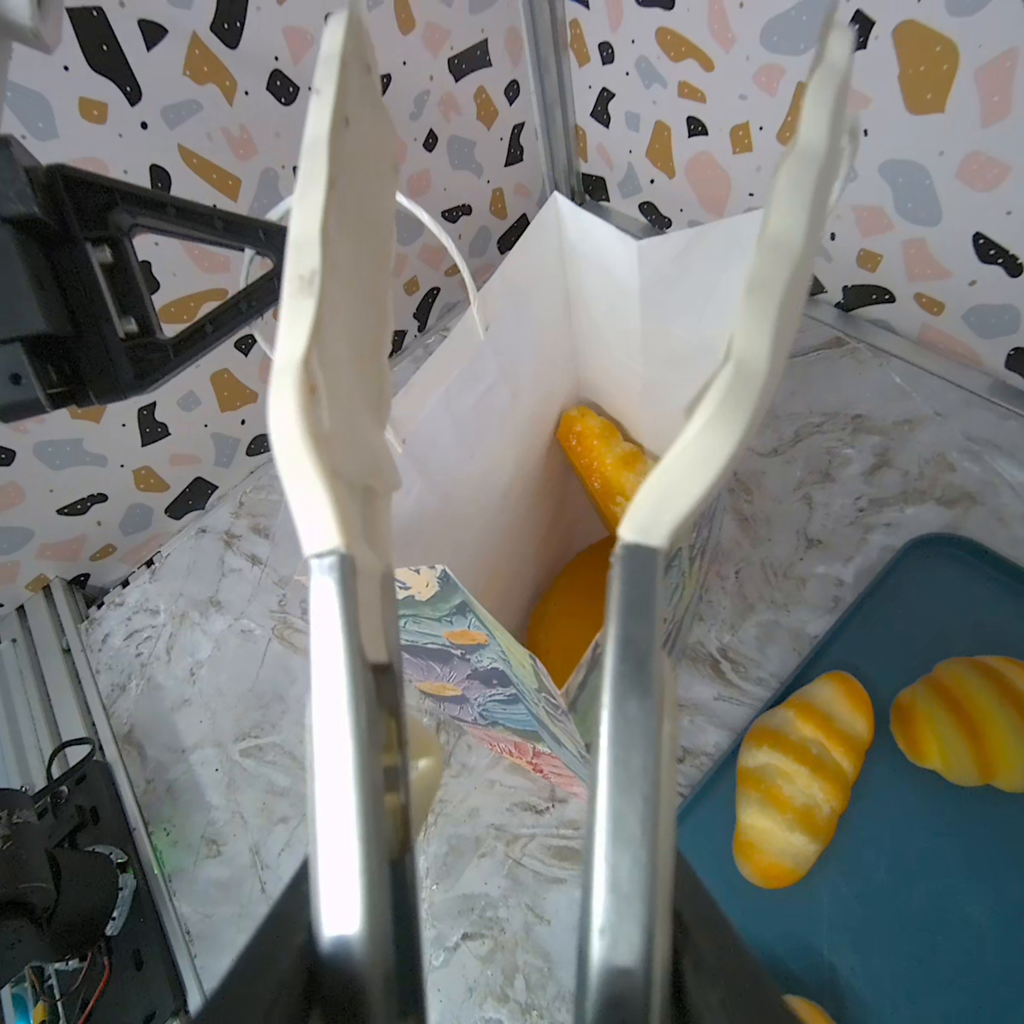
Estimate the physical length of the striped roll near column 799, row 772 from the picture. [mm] 128 mm.
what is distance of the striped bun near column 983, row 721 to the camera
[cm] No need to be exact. 32 cm.
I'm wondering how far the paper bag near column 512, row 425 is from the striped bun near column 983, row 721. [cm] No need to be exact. 30 cm.
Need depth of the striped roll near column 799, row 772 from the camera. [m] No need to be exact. 0.33 m.
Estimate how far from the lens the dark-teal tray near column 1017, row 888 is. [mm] 312 mm.
